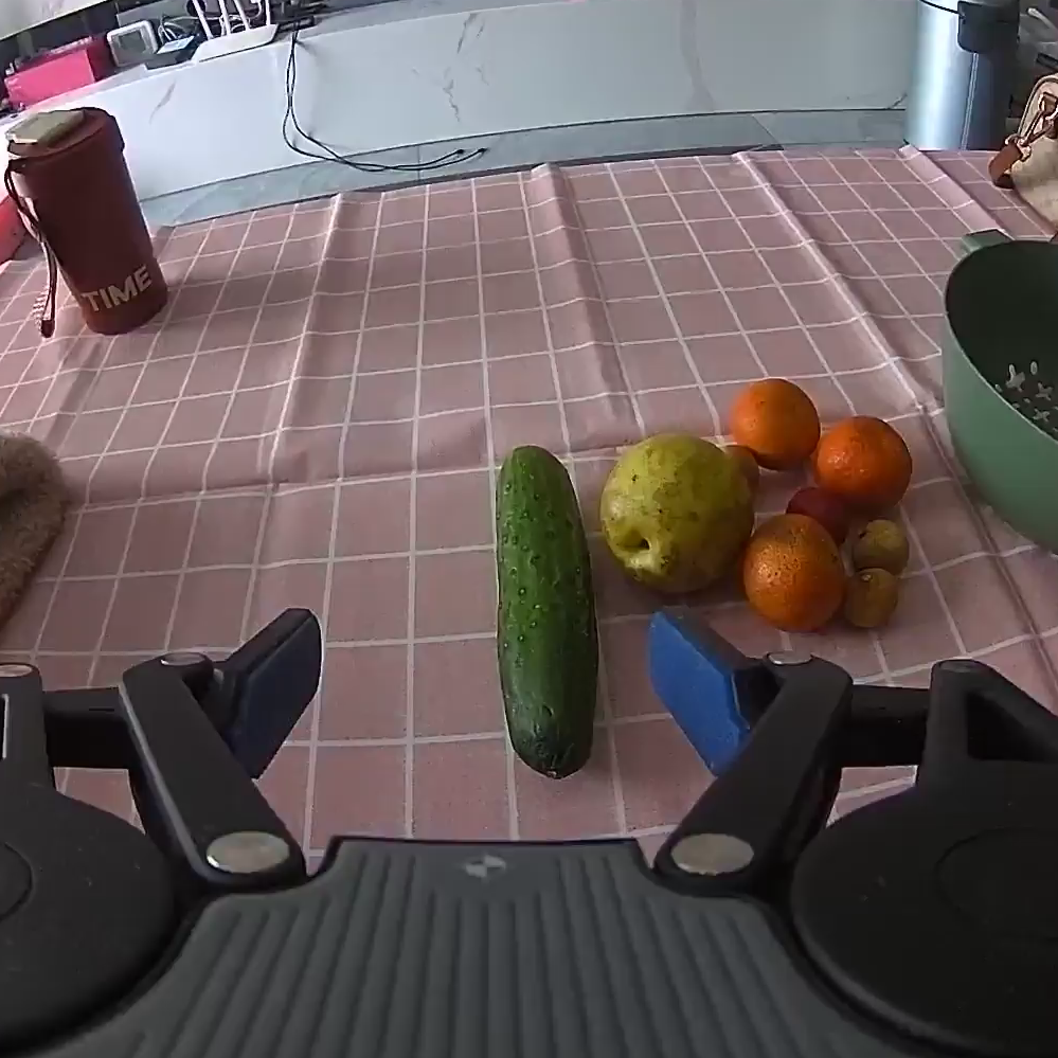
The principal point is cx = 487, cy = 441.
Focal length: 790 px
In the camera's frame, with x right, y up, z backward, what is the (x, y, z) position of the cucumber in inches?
(0.9, -2.4, -11.2)

